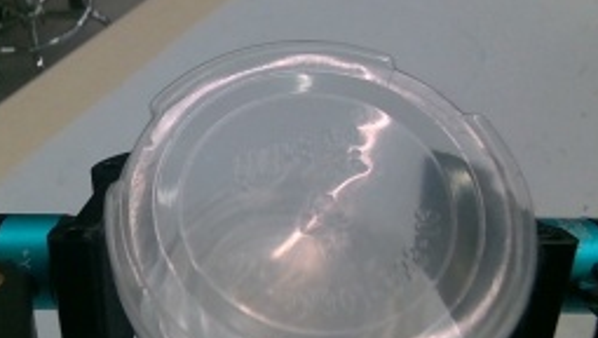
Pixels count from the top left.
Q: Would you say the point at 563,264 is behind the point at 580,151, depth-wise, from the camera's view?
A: no
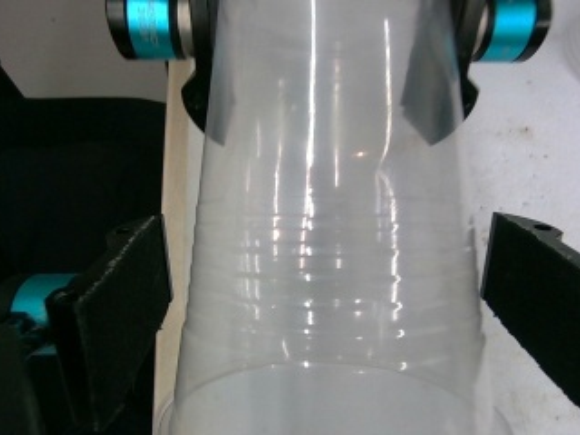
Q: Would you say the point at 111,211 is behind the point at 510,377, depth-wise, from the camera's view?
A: yes
